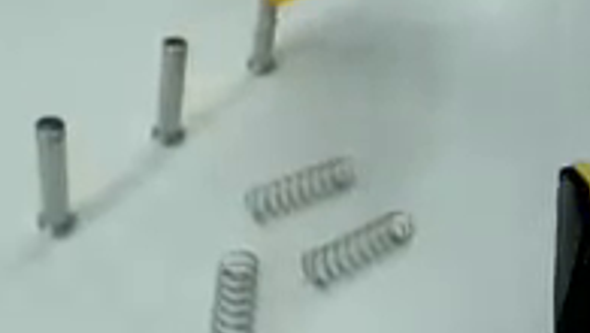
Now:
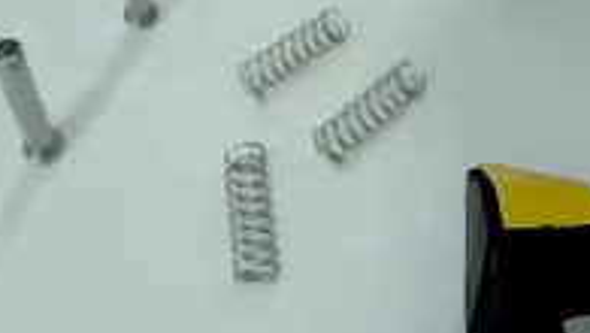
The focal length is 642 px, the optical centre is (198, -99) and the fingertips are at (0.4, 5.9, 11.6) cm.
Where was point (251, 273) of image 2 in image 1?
out of view
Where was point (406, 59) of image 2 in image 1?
[401, 209]
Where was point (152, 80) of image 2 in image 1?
[167, 189]
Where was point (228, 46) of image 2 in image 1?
[242, 173]
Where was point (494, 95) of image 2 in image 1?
[472, 256]
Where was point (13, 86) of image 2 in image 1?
[48, 159]
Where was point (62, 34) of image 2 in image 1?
[95, 131]
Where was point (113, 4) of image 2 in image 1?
[146, 118]
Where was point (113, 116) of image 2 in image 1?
[125, 212]
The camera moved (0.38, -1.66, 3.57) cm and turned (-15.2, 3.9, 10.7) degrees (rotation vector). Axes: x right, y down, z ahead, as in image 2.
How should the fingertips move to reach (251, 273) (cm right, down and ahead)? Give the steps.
Same point in image 1: out of view, so can't triangulate
Depth by eye ~ 19.1 cm
Right of the camera ~ 1.8 cm
Down from the camera ~ 12.6 cm
From the fingertips = (right, down, depth) - fingertips = (1.8, 12.6, 19.1) - (0.4, 5.9, 11.6) = (1.4, 6.7, 7.5) cm
If I closed now, would that point be between the fingertips? no
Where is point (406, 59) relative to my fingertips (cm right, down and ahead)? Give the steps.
Same point in image 1: (401, 209)
Lens distortion: too large to triangulate
Depth by eye ~ 26.4 cm
Right of the camera ~ 9.1 cm
Down from the camera ~ 6.9 cm
From the fingertips = (right, down, depth) - fingertips = (9.1, 6.9, 26.4) - (0.4, 5.9, 11.6) = (8.7, 1.0, 14.8) cm
If I closed now, would that point be between the fingertips? no
